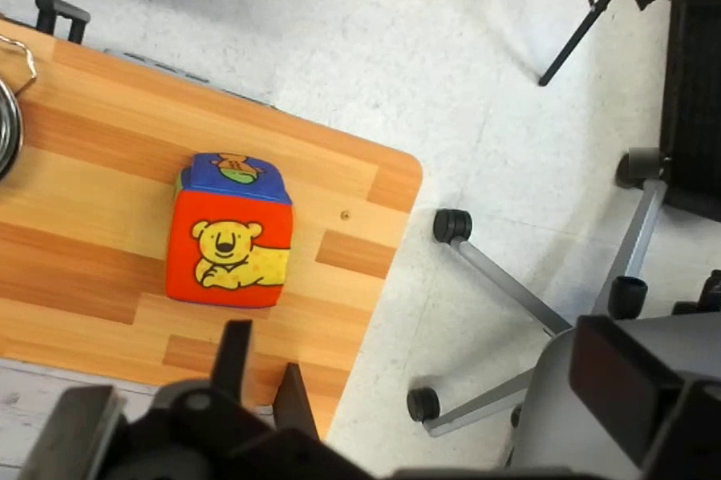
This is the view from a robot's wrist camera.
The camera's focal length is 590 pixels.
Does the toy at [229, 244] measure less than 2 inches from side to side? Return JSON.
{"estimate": false}
